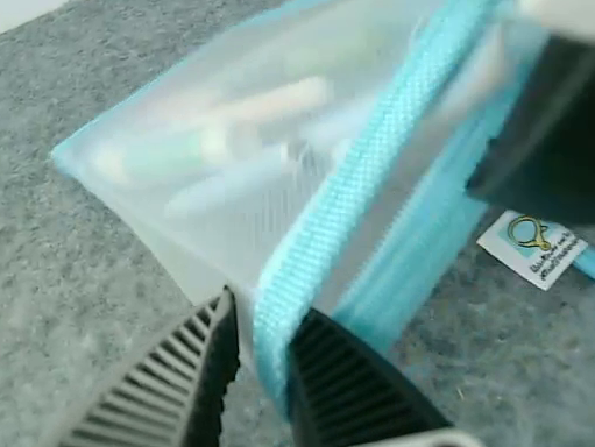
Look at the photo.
range pixel column 259, row 353 to the white label located at column 532, row 246 (m): 0.128
the white label located at column 532, row 246 distance from lens (m): 0.192
estimated depth of pixel column 560, row 345 (m): 0.177
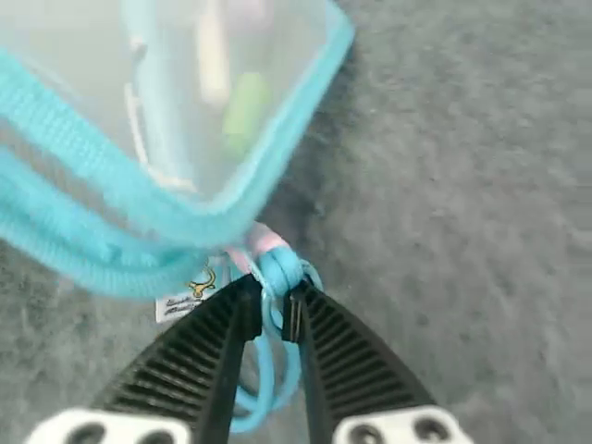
range pixel column 481, row 178 to pixel column 409, row 296 (m): 0.080
pixel column 571, row 120 distance from lens (m): 0.254
estimated depth of pixel column 481, row 178 (m): 0.232
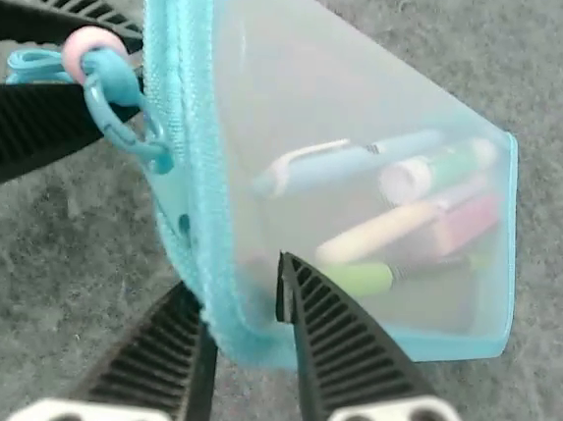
range the stationery located at column 392, row 212 to pixel column 291, row 222 (m): 0.058
the blue zip located at column 191, row 114 distance from lens (m): 0.120
estimated depth of the stationery located at column 392, row 212 (m): 0.229
